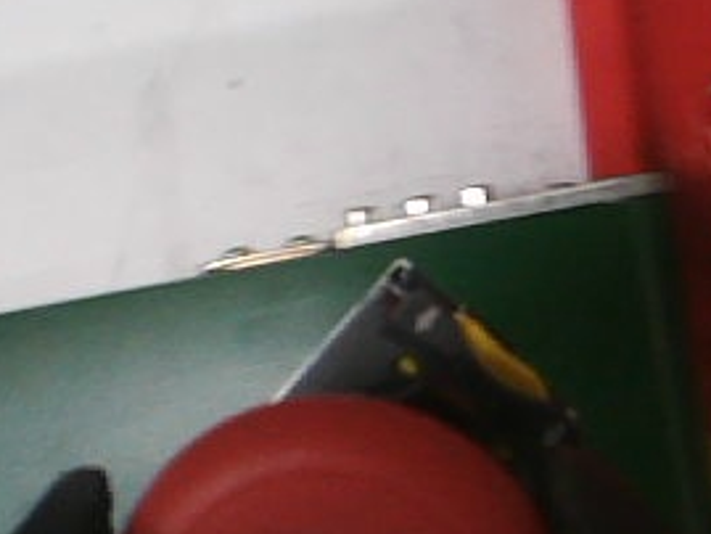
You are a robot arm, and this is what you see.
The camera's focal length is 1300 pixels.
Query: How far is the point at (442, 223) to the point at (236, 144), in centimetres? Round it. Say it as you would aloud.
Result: ten centimetres
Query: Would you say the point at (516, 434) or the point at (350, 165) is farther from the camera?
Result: the point at (350, 165)
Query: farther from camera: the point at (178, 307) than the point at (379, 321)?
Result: yes
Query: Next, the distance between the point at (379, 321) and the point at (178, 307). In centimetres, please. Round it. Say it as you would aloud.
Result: seventeen centimetres
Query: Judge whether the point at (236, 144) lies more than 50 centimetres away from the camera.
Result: no
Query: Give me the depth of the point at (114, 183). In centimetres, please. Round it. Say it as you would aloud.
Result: thirty-eight centimetres
